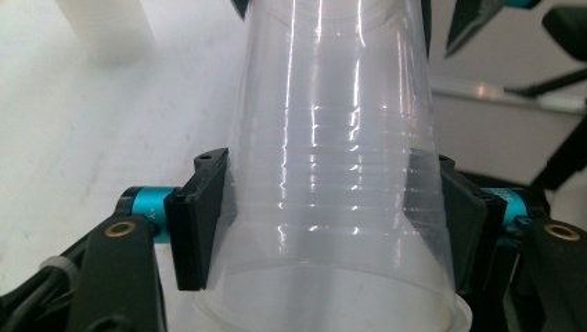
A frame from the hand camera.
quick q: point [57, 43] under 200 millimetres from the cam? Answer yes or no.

no

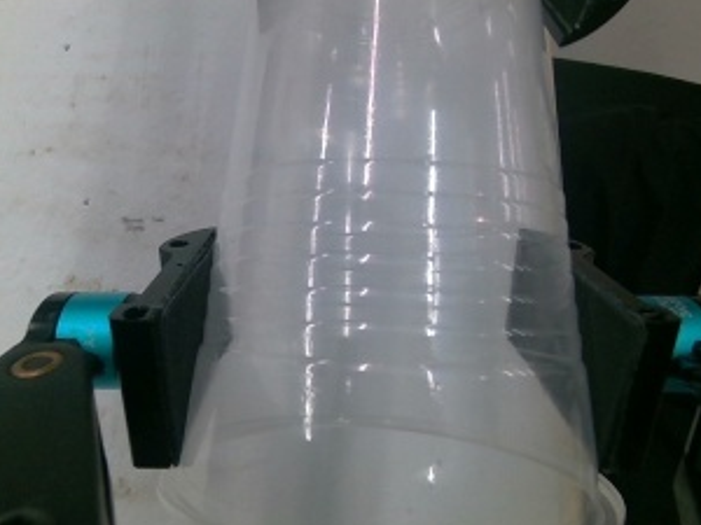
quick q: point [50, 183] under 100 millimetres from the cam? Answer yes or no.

no

